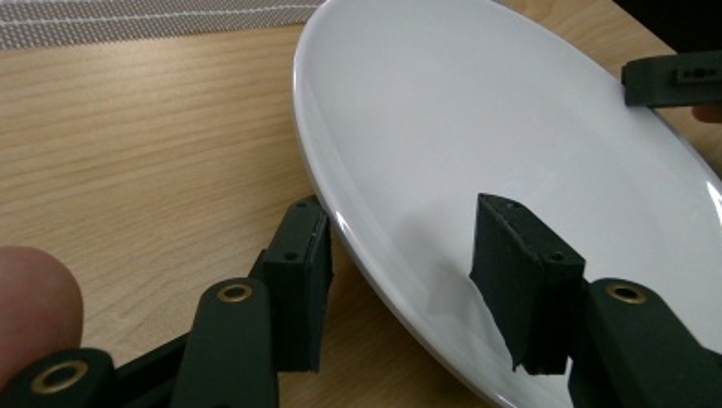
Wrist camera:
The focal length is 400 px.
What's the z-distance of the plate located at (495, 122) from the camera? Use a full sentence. The plate located at (495, 122) lies at roughly 18.2 centimeters from the camera.
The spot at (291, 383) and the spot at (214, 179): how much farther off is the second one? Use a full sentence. Along the viewing axis, the spot at (214, 179) lies beyond the spot at (291, 383) by 2.8 centimeters.
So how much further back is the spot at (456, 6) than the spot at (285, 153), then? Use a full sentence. The spot at (456, 6) sits deeper in the scene than the spot at (285, 153), by 3.3 centimeters.
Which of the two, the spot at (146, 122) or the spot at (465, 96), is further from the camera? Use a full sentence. Of the two, the spot at (146, 122) and the spot at (465, 96), the farther is the spot at (465, 96).
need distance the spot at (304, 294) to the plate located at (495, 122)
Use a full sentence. From the spot at (304, 294) to the plate located at (495, 122) it is 14.4 centimeters.
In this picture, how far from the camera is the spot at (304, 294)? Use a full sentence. Along the camera's viewing axis, the spot at (304, 294) is 7.0 centimeters out.
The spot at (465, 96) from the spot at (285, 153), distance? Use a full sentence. Taking depth into account, the spot at (465, 96) and the spot at (285, 153) are 8.6 centimeters apart.
